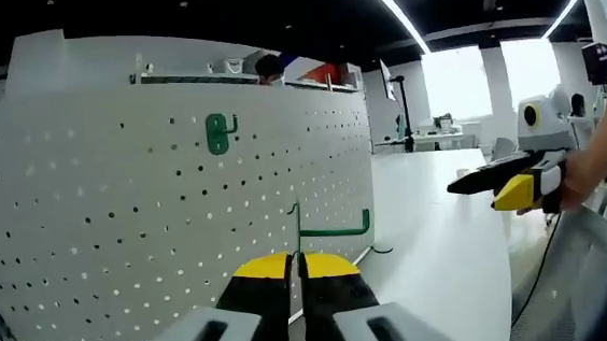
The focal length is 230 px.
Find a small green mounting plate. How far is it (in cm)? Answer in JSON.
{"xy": [215, 123], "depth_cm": 23.8}
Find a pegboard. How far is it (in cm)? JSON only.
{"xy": [108, 227], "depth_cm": 14.6}
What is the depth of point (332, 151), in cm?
39.5
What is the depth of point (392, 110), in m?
4.822
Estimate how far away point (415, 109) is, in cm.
484.5
